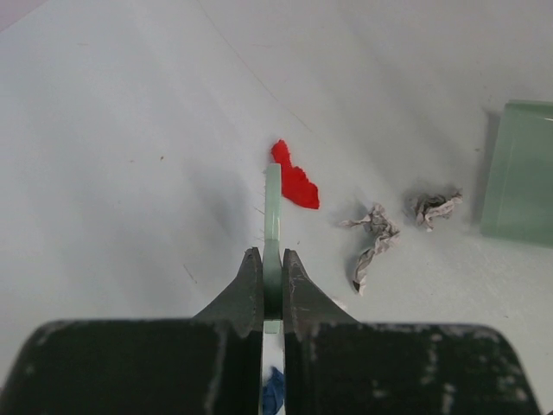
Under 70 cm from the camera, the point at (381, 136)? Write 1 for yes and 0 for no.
1

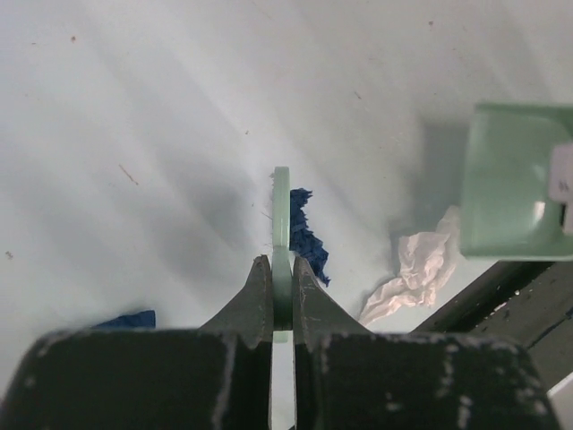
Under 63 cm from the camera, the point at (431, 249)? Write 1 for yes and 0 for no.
1

